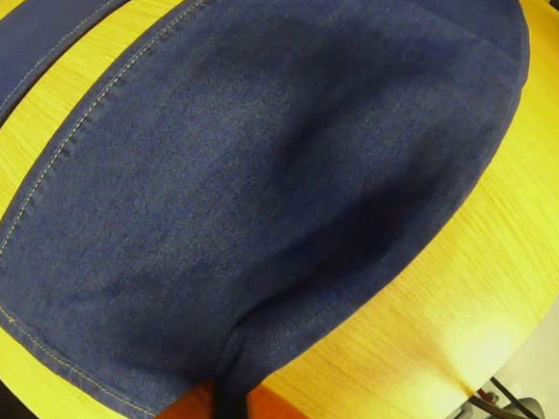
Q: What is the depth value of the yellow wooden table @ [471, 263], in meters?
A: About 0.136 m
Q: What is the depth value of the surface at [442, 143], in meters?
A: About 0.135 m
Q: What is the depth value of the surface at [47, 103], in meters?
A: About 0.137 m
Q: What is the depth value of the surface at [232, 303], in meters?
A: About 0.131 m
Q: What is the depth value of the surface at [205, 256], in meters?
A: About 0.131 m
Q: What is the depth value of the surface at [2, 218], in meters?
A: About 0.130 m
